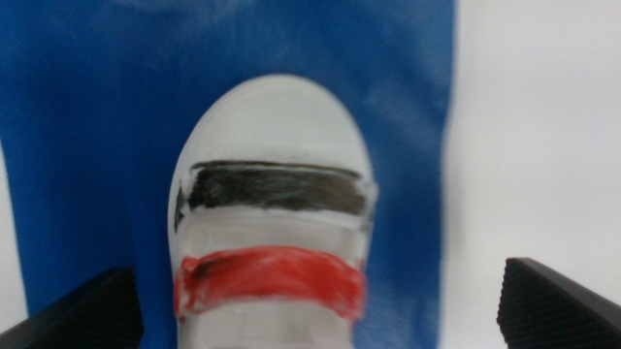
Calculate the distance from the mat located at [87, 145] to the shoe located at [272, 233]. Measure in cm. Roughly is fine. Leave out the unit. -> 7
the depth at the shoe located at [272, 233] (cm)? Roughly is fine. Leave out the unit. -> 12
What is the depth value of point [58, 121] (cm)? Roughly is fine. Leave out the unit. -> 14
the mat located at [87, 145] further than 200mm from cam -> Nope.
